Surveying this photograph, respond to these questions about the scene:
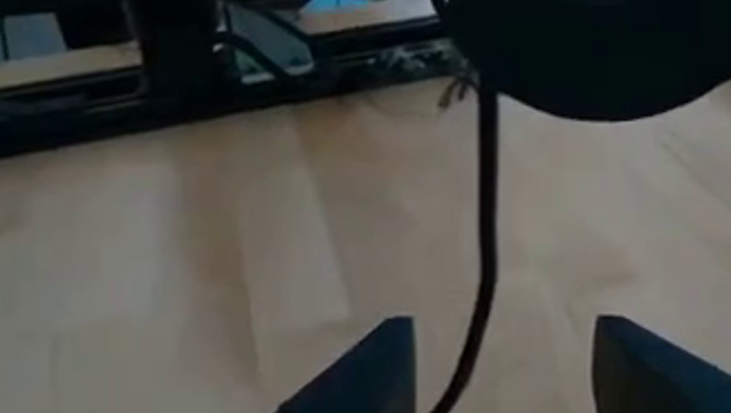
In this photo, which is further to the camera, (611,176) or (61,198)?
(61,198)

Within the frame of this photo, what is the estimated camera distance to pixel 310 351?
30.7cm

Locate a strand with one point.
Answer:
(487, 221)

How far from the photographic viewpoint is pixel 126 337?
1.079 ft

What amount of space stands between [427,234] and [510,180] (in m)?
0.065

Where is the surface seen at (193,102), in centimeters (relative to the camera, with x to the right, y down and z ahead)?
(-11.2, -6.9, 49.7)

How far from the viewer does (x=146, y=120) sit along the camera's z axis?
49.5 centimetres

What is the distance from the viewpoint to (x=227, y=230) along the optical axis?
1.282ft

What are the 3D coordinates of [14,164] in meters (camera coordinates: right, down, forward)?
(-0.218, -0.026, 0.480)

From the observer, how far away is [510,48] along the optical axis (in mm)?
116

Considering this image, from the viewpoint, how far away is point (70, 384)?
0.309 meters

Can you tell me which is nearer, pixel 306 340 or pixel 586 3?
pixel 586 3

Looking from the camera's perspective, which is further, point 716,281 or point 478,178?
point 478,178

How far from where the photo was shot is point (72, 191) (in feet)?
1.449

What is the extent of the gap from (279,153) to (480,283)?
0.185 metres

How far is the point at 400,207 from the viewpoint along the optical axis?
38.8 cm

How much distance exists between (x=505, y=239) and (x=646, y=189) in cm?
8.6

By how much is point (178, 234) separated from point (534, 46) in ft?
1.008
